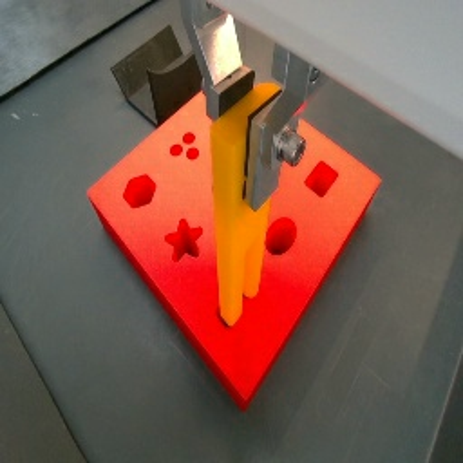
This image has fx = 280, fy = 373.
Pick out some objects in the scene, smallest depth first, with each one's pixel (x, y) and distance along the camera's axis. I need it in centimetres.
1. red shape sorter board: [154, 203]; 29.8 cm
2. dark metal bracket: [158, 78]; 36.5 cm

